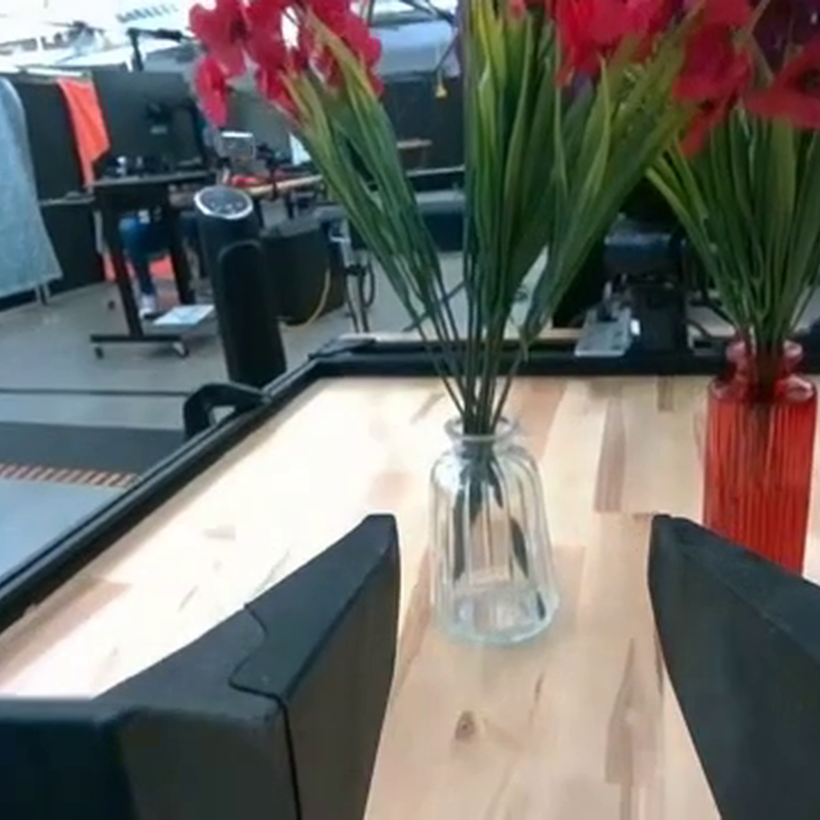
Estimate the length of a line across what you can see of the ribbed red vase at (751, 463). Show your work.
Actual span ≈ 5.0 cm
Edges: (704, 461), (811, 466)
Span in pixels = √((811 - 704)² + (466 - 461)²) = 107 px
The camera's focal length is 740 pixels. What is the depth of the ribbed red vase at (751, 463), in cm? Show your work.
Distance = focal length × actual span / span in pixels = 740 × 5.0 / 107 = 34.6 cm
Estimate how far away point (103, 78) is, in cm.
368.1
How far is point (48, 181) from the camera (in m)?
5.285
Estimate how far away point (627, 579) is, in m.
0.412
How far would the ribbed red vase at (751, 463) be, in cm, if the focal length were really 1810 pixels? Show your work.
Distance = focal length × actual span / span in pixels = 1810 × 5.0 / 107 = 84.6 cm
